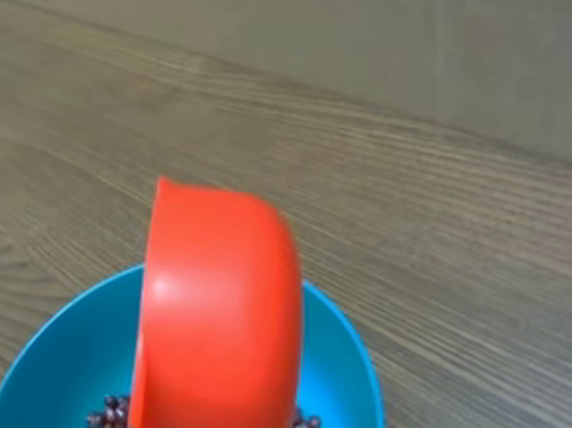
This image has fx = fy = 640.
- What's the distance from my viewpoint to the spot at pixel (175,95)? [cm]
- The estimated depth of the spot at pixel (175,95) from the camera is 57.8 cm.
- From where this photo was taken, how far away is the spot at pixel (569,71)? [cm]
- The spot at pixel (569,71) lies at roughly 39.0 cm from the camera.
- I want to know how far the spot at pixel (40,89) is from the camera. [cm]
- From the lens, the spot at pixel (40,89) is about 64.0 cm away.
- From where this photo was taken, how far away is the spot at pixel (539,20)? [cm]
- The range from the camera to the spot at pixel (539,20) is 37.9 cm.
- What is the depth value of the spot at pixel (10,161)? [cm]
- In this image, the depth of the spot at pixel (10,161) is roughly 56.6 cm.
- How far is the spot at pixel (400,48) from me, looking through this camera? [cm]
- The distance from the camera to the spot at pixel (400,48) is 45.3 cm.
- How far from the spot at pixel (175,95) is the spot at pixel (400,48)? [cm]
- Taking depth into account, the spot at pixel (400,48) and the spot at pixel (175,95) are 21.3 cm apart.
